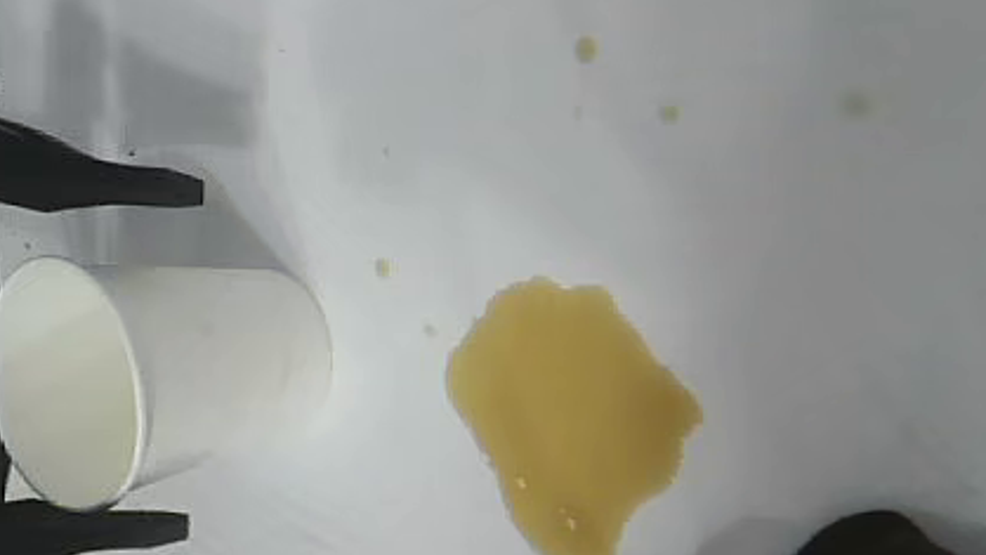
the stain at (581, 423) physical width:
63 mm
